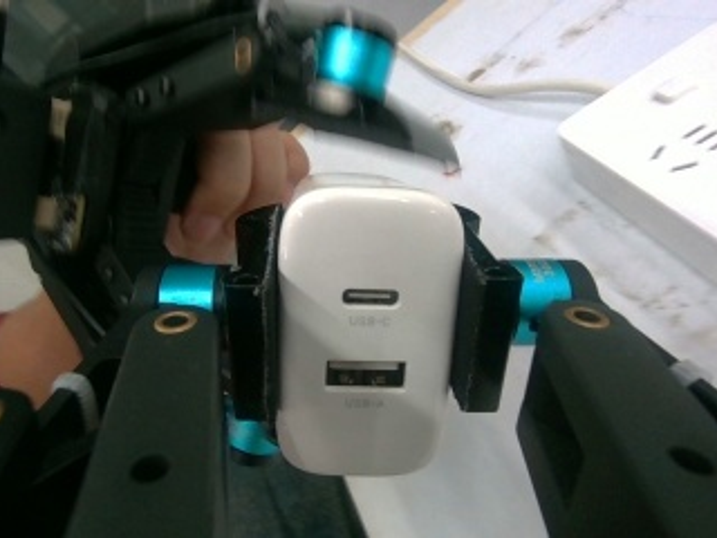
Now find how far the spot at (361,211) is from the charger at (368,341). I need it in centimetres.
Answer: 2.5 cm
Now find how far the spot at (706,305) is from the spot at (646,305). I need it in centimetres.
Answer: 1.8 cm
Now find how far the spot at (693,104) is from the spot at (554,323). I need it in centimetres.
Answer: 18.6 cm
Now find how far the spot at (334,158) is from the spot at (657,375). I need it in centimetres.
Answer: 38.5 cm
